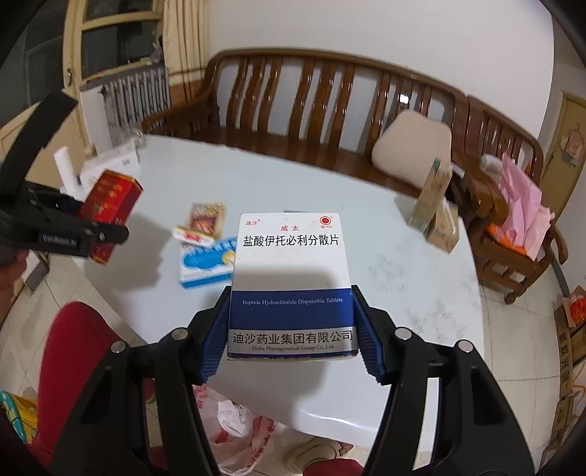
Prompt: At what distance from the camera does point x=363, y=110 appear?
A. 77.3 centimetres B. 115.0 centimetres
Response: B.

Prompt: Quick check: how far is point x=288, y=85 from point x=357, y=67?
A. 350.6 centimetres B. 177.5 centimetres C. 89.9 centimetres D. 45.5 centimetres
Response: D.

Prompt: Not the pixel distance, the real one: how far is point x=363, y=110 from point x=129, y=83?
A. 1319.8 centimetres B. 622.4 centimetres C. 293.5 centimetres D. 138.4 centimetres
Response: D.

